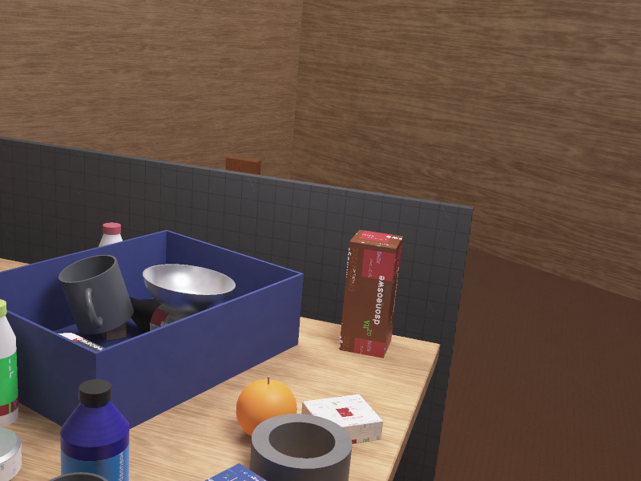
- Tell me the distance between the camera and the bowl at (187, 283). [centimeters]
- around 123 cm
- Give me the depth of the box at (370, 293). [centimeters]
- around 119 cm
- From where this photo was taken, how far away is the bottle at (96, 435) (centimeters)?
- around 74 cm
